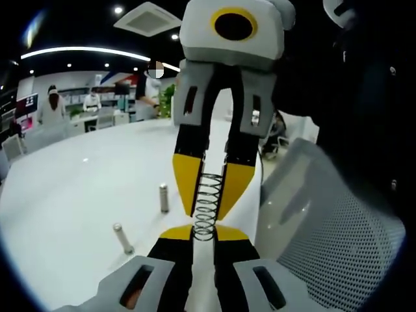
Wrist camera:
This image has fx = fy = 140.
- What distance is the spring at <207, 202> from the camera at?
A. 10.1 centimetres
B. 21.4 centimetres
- A
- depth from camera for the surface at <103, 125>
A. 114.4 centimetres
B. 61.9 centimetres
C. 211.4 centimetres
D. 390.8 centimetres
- C
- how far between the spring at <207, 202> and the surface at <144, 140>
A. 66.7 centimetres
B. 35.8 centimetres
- A
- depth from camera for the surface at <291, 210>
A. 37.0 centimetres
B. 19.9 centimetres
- B
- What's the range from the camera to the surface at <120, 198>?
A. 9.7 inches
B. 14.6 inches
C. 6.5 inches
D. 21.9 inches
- A
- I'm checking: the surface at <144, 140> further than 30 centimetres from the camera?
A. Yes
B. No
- A
